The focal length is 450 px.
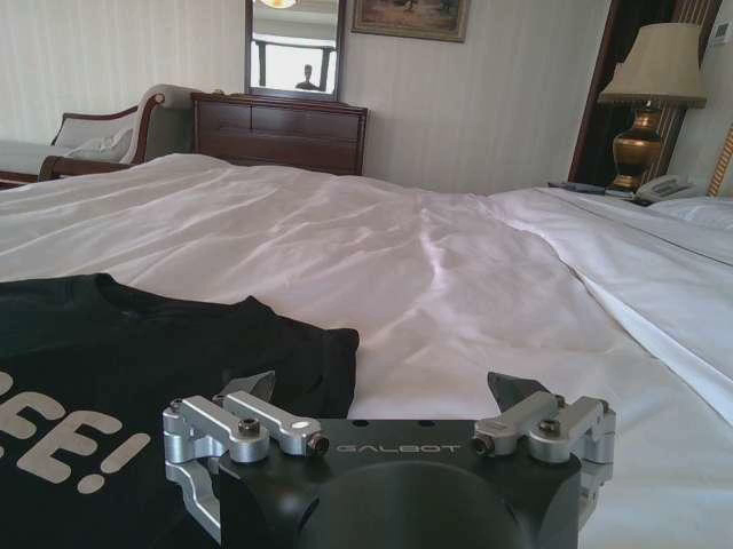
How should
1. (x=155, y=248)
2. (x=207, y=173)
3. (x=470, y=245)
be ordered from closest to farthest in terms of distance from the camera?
(x=155, y=248) → (x=470, y=245) → (x=207, y=173)

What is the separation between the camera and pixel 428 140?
3.396 meters

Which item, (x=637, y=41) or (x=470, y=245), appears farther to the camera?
(x=637, y=41)

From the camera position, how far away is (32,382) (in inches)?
12.74

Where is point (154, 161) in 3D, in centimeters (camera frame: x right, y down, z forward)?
(-64.0, -36.1, 138.5)

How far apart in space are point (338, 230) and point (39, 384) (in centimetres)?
58.2

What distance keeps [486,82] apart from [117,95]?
9.033 ft

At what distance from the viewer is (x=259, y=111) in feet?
9.607

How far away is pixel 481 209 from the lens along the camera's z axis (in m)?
1.330

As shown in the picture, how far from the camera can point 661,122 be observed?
6.932 feet

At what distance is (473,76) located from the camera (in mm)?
3226

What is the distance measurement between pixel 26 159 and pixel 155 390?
10.952 feet

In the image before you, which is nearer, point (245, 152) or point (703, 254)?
point (703, 254)

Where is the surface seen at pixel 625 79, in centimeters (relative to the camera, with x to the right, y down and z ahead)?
(119.6, -90.1, 201.7)

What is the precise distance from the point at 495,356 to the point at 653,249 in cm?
44.1

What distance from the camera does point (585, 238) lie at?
79.0 cm

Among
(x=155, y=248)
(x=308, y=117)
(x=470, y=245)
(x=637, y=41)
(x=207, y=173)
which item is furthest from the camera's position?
(x=308, y=117)

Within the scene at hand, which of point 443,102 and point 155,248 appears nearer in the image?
point 155,248

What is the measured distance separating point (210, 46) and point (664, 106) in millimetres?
2903

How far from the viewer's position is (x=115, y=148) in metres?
2.859

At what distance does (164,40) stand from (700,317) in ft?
12.260

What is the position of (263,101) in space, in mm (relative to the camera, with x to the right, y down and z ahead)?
(-628, -1147, 2902)

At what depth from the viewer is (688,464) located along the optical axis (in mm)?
324
